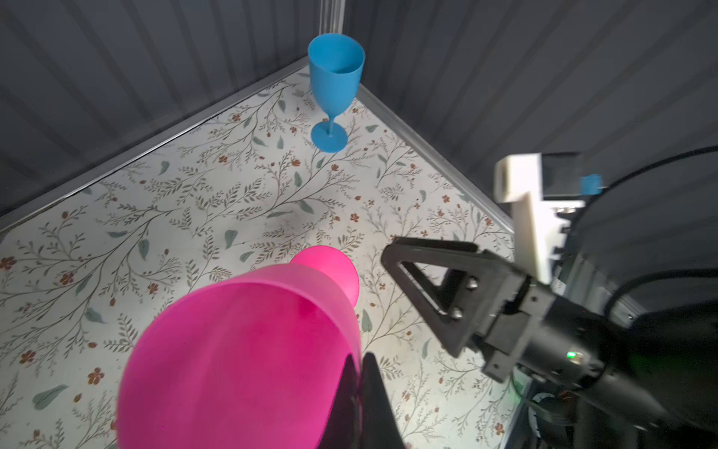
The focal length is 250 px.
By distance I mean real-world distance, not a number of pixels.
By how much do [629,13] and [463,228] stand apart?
334 mm

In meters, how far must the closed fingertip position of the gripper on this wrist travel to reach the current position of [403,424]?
0.34

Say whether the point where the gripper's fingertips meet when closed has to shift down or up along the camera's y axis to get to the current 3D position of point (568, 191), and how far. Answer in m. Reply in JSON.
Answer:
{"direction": "up", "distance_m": 0.072}

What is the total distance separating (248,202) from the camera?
1.423ft

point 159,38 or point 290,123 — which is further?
point 290,123

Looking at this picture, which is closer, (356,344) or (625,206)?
(356,344)

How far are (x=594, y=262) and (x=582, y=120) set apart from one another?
29.2 cm

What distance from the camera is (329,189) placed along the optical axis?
475 millimetres

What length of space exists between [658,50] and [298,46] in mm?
609

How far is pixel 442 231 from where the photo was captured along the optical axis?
48.7 centimetres

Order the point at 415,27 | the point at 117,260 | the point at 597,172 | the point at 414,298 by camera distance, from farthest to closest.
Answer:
the point at 415,27, the point at 597,172, the point at 117,260, the point at 414,298

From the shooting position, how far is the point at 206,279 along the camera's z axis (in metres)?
0.38

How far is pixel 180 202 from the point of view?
0.41 metres

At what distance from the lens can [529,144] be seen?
0.46m

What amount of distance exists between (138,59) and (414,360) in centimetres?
59.7

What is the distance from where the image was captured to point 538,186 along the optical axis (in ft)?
0.57

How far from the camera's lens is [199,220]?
407 millimetres

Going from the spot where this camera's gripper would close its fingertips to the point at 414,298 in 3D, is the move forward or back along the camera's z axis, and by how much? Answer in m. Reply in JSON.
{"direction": "forward", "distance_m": 0.084}

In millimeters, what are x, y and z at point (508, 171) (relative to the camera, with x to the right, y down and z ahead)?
(107, -36, 181)

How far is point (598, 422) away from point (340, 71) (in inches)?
22.23

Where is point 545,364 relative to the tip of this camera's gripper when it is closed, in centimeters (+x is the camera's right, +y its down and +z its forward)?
(12.5, 3.7, 7.4)

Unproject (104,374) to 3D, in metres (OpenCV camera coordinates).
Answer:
(-0.320, 0.175, 0.315)

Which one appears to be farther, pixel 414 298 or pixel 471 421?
pixel 471 421

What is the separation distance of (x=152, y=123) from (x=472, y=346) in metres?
0.58

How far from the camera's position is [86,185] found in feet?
1.30

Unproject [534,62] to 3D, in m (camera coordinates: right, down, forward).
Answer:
(0.271, -0.234, 0.388)

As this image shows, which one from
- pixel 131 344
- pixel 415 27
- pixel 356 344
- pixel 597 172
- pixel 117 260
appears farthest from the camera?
pixel 415 27
